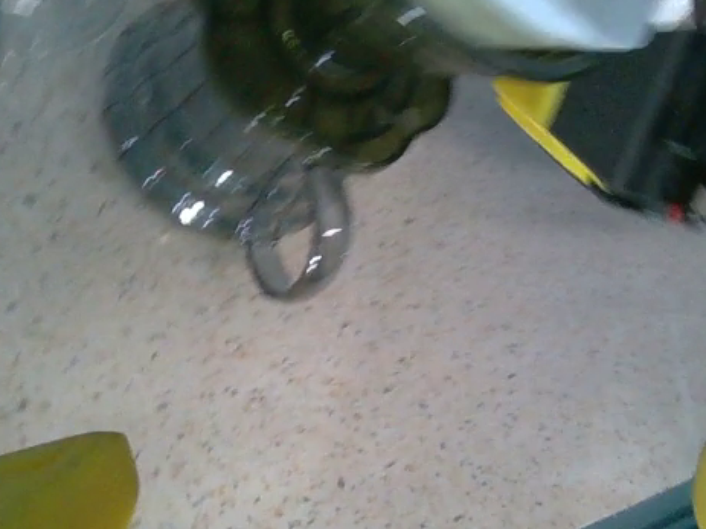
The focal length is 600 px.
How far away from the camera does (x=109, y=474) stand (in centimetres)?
9.1

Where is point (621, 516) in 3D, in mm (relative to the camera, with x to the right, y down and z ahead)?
(175, 165, 375)

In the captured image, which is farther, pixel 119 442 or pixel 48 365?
pixel 48 365

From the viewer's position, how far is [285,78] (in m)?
0.18

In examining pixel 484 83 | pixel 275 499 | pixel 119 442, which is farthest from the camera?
pixel 484 83

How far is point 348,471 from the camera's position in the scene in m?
0.28

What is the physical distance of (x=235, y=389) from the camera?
25.9 cm

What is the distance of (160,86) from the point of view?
21.5 cm

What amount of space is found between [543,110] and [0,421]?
0.719ft

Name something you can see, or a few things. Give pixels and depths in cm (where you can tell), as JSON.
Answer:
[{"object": "dark dripper", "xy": [313, 54], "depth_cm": 18.4}, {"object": "clear handled glass", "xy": [206, 144]}]

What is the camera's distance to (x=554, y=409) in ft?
1.17

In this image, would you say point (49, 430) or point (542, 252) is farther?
point (542, 252)

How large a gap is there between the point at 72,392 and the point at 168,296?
0.163 feet

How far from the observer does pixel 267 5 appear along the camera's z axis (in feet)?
0.61

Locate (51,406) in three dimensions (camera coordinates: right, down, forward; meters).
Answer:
(-0.108, 0.051, 0.224)

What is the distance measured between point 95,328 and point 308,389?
9.4cm

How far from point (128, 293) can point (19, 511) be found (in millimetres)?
180

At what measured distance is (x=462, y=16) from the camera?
11.9 cm
